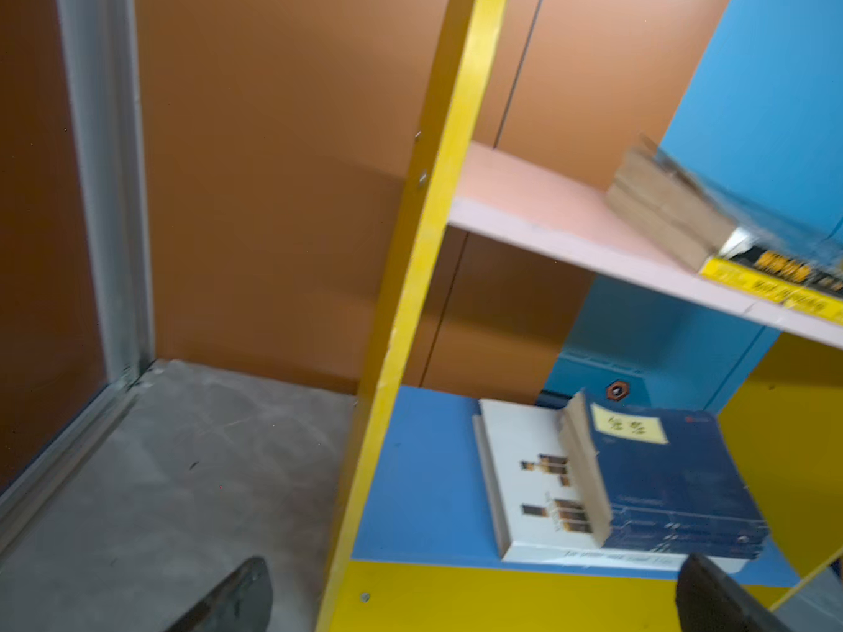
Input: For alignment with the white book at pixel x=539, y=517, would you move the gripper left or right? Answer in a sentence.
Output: With the gripper as reference, the white book at pixel x=539, y=517 sits to the right.
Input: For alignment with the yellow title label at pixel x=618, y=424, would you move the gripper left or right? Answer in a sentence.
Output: With the gripper as reference, the yellow title label at pixel x=618, y=424 sits to the right.
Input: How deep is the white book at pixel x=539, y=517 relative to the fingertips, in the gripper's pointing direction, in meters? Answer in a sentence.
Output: The forward distance from the fingertips along the gripper's axis to the white book at pixel x=539, y=517 is 0.208 meters.
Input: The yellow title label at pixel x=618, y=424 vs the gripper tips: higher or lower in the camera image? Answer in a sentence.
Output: The yellow title label at pixel x=618, y=424 is higher in the camera image.
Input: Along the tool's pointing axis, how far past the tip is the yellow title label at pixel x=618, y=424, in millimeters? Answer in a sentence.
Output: Ignoring sideways offset, the yellow title label at pixel x=618, y=424 is ahead of the fingertips along the gripper's pointing direction by 299 millimeters.
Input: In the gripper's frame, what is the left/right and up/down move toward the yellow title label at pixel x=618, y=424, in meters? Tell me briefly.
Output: The gripper should go 0.155 meters right and 0.187 meters down.
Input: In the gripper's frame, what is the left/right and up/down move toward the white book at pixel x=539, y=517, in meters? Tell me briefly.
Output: Shift 0.059 meters right and 0.213 meters down.
